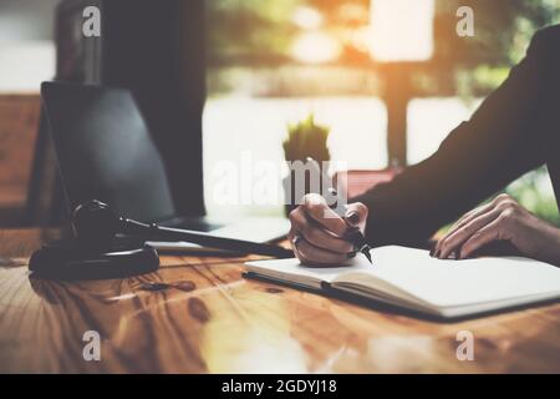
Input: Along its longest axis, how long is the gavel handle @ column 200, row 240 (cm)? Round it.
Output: 21 cm
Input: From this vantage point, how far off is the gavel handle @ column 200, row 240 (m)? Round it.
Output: 1.16 m
